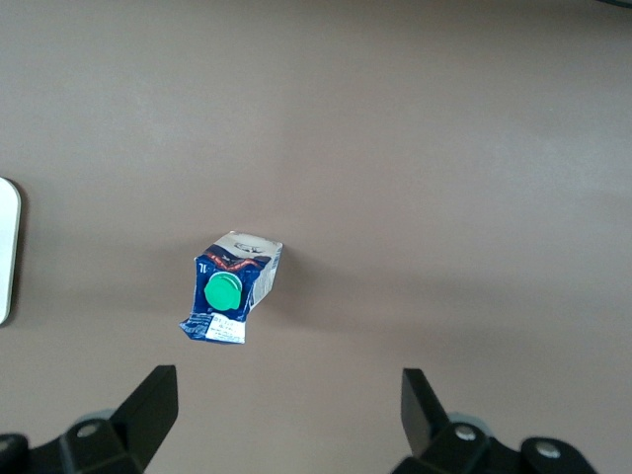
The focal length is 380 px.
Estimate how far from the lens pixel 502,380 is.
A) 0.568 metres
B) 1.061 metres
A
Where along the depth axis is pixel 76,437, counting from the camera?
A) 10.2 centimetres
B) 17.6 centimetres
A
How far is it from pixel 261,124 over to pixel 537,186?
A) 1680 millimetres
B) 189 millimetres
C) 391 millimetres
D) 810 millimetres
C
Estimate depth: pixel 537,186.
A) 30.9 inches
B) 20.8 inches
B
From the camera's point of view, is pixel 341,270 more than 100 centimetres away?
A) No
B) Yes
A
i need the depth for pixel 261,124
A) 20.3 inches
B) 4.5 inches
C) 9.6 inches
A
